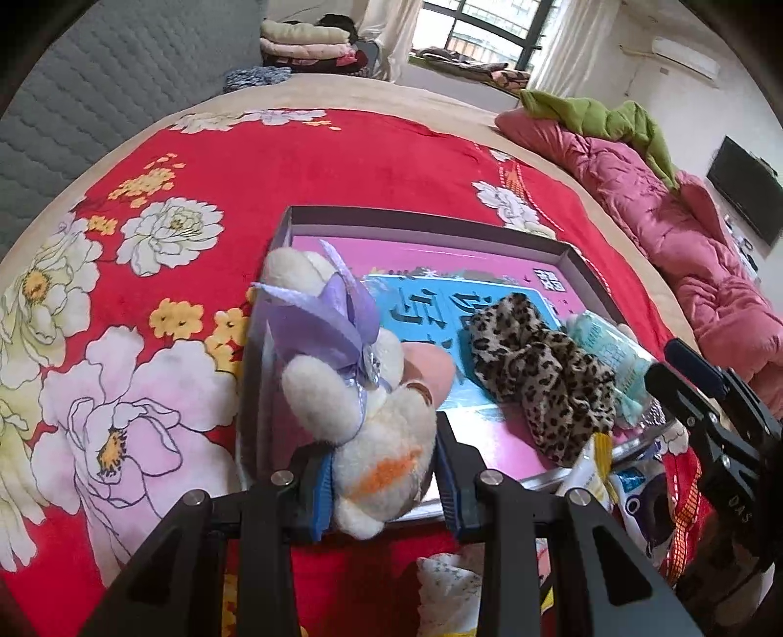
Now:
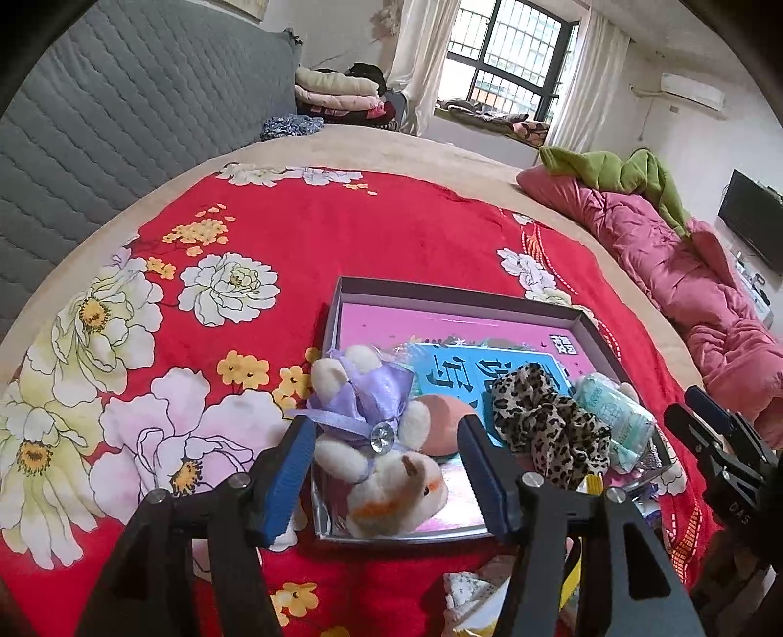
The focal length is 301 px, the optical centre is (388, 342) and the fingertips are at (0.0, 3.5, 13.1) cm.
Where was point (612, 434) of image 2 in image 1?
[616, 381]
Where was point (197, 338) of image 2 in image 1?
[133, 291]
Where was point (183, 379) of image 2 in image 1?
[117, 339]
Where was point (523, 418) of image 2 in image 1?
[510, 360]
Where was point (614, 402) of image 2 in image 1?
[615, 343]
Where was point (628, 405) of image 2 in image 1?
[630, 347]
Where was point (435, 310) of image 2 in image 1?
[401, 240]
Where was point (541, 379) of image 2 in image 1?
[528, 312]
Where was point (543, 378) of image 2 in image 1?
[531, 311]
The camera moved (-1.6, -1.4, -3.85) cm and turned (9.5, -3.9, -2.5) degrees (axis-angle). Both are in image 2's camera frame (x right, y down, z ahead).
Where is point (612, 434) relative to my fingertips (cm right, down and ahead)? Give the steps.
Same point in image 1: (616, 381)
Lens distortion: too large to triangulate
Depth ~ 17.8 cm
Right of the camera ~ 17.4 cm
Down from the camera ~ 7.1 cm
From the fingertips = (right, down, depth) - fingertips = (17.4, 7.1, 17.8) - (0.0, 3.5, 13.1) = (17.4, 3.6, 4.7) cm
Between the fingers? no
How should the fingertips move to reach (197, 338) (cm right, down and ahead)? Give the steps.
Same point in image 1: (133, 291)
Lens distortion: too large to triangulate
Depth ~ 21.1 cm
Right of the camera ~ -15.6 cm
Down from the camera ~ -0.3 cm
From the fingertips = (right, down, depth) - fingertips = (-15.6, -0.3, 21.1) - (0.0, 3.5, 13.1) = (-15.6, -3.8, 8.0) cm
Between the fingers? no
